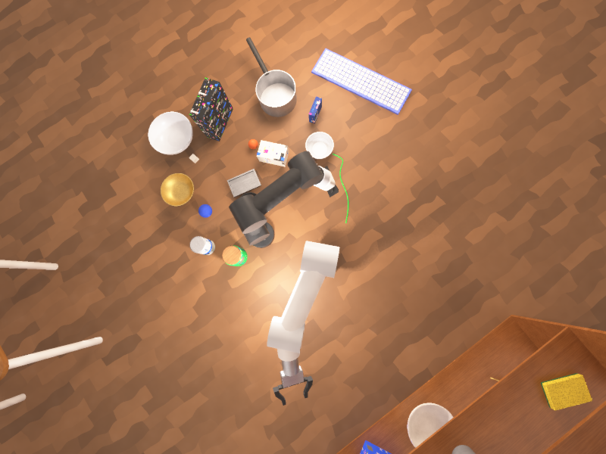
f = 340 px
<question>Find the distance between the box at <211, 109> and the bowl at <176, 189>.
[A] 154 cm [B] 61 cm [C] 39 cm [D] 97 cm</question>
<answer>[C]</answer>
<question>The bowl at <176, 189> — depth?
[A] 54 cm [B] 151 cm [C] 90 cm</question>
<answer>[B]</answer>
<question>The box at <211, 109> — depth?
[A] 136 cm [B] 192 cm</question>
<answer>[A]</answer>
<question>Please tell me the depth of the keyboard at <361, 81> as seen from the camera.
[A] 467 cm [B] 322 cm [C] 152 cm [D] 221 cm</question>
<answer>[C]</answer>
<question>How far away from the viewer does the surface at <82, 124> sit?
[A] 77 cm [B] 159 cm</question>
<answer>[B]</answer>
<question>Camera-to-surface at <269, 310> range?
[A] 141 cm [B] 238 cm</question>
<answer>[A]</answer>
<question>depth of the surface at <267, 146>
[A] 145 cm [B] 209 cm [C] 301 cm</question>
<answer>[A]</answer>
